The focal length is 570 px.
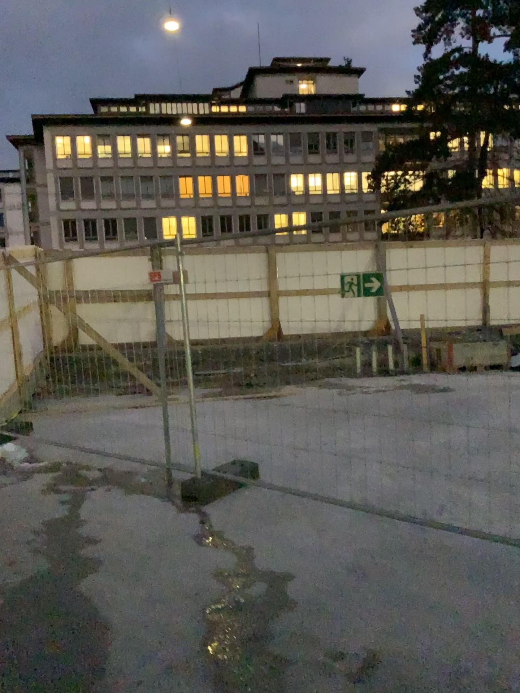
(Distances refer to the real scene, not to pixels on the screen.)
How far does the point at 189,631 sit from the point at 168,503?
161cm

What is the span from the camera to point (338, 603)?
278 cm

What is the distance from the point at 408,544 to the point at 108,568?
1745mm

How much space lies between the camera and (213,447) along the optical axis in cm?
452

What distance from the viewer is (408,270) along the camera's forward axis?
324 cm

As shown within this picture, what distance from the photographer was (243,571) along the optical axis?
3.15 metres

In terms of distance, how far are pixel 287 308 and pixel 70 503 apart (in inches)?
85.3

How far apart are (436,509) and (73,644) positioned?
228 cm

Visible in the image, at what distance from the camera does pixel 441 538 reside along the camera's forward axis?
11.3ft

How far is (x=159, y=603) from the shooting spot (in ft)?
9.35

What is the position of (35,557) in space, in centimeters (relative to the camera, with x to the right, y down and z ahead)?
(-133, 130, 341)

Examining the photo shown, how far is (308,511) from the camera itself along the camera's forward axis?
3916 millimetres

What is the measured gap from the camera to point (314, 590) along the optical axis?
291 centimetres

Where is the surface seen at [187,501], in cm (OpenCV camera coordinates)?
(-53, 118, 419)

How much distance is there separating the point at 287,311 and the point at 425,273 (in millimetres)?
1011

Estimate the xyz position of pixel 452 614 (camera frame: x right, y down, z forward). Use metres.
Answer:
(0.90, 1.28, 2.66)

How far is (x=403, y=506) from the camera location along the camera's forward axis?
3.81 metres
